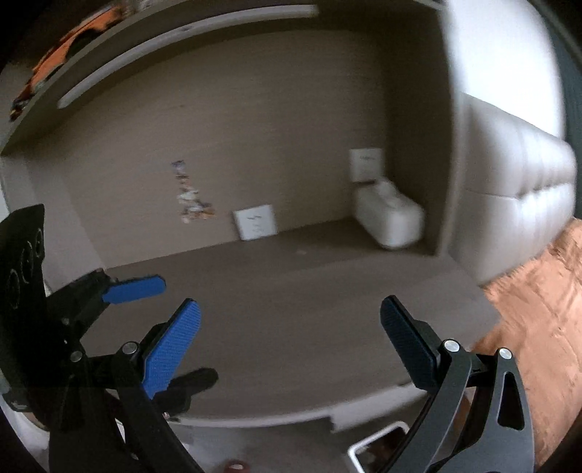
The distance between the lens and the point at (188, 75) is 13.8 in.
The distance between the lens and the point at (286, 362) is 10.8 in.
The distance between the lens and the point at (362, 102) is 16.9 in.
